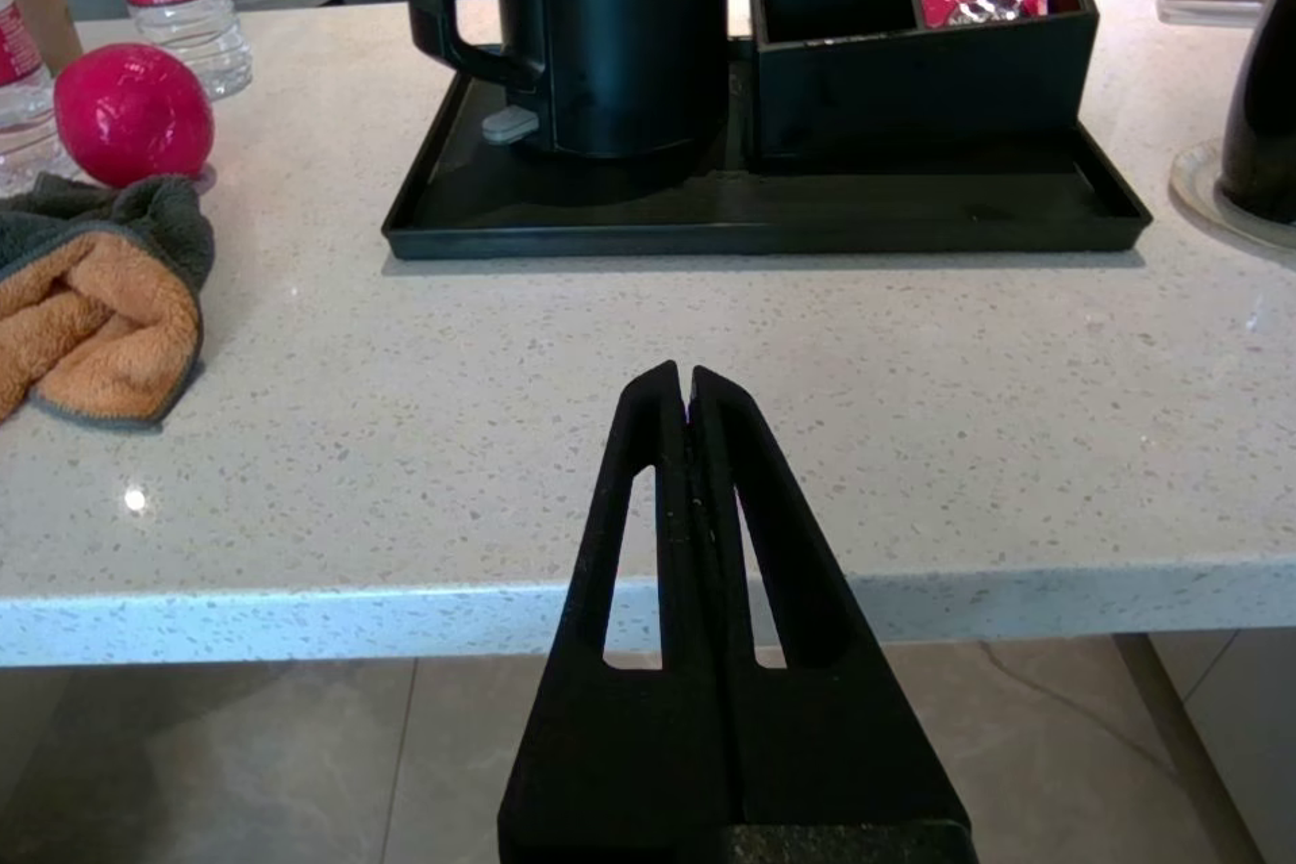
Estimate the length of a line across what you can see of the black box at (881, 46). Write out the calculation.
Actual size: about 17.1 cm
Endpoints: (754, 57), (1095, 30)
Size in the image = sqrt((1095 - 754)^2 + (57 - 30)^2) = 342 px
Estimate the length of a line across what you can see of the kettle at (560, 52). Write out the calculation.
Actual size: about 17.4 cm
Endpoints: (425, 52), (727, 52)
Size in the image = 727 - 425 = 302 px
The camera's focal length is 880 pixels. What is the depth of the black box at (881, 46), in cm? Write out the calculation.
Depth = focal length * actual size / size in the image = 880 * 17.1 / 342 = 44.0 cm
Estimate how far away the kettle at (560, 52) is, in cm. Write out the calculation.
Depth = focal length * actual size / size in the image = 880 * 17.4 / 302 = 50.7 cm
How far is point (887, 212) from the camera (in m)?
0.461
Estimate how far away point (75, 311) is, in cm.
40.7
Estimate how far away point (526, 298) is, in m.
0.431
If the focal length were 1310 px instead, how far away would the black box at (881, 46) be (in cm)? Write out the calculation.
Depth = focal length * actual size / size in the image = 1310 * 17.1 / 342 = 65.5 cm
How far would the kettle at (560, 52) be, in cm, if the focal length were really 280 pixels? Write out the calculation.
Depth = focal length * actual size / size in the image = 280 * 17.4 / 302 = 16.1 cm
